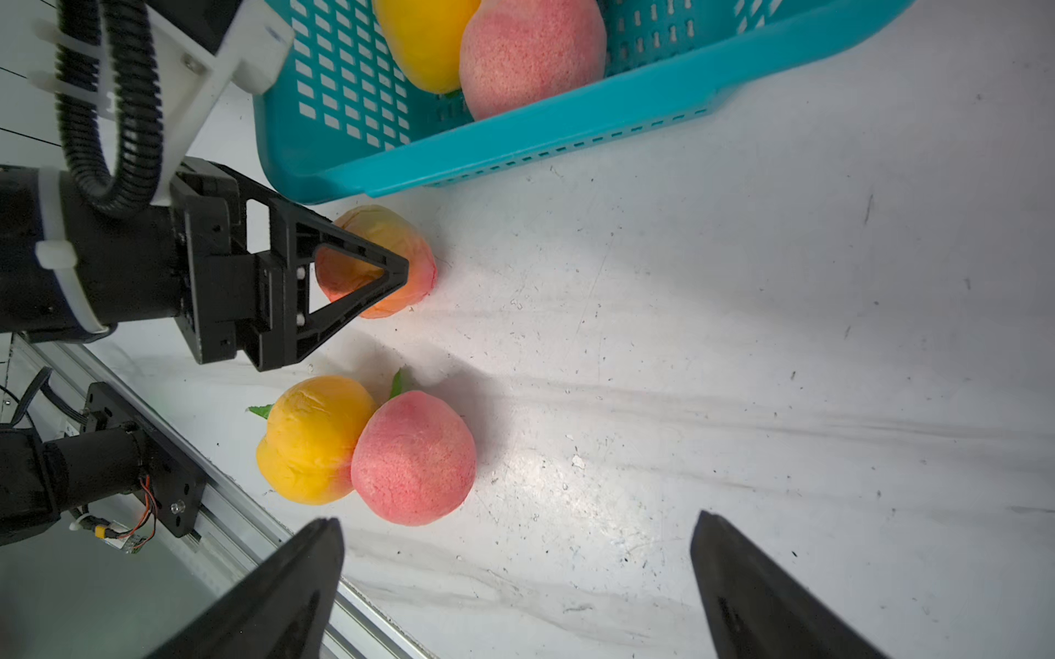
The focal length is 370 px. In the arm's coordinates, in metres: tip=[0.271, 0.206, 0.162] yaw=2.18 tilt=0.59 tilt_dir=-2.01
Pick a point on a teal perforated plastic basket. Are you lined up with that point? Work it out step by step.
Teal perforated plastic basket: pixel (353, 133)
Spot straight below the gripper: (592, 425)
Error right in the picture: about -0.131 m
Error up in the picture: about 0.165 m
Picture right, in the arm's axes = (cos(yaw), sin(yaw)) = (cos(2.18), sin(2.18)) = (-0.572, 0.820)
Picture up, in the arm's axes = (-sin(yaw), cos(yaw)) = (-0.820, -0.572)
Move = error right * picture right + error up * picture up = -0.131 * (-0.572, 0.820) + 0.165 * (-0.820, -0.572) = (-0.060, -0.202) m
Target = tip + move = (0.271, 0.206) + (-0.060, -0.202) = (0.211, 0.004) m
Distance to move = sqrt((-0.060)^2 + (-0.202)^2) = 0.211 m
Lined up (within 0.02 m)? 0.211 >= 0.02, so no
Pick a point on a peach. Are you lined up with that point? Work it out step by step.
Peach: pixel (342, 273)
Spot straight below the gripper: (592, 425)
Error right in the picture: about -0.129 m
Error up in the picture: about 0.085 m
Picture right, in the arm's axes = (cos(yaw), sin(yaw)) = (cos(2.18), sin(2.18)) = (-0.572, 0.820)
Picture up, in the arm's axes = (-sin(yaw), cos(yaw)) = (-0.820, -0.572)
Move = error right * picture right + error up * picture up = -0.129 * (-0.572, 0.820) + 0.085 * (-0.820, -0.572) = (0.004, -0.154) m
Target = tip + move = (0.271, 0.206) + (0.004, -0.154) = (0.275, 0.052) m
Distance to move = sqrt(0.004^2 + (-0.154)^2) = 0.154 m
Lined up (within 0.02 m)? 0.154 >= 0.02, so no
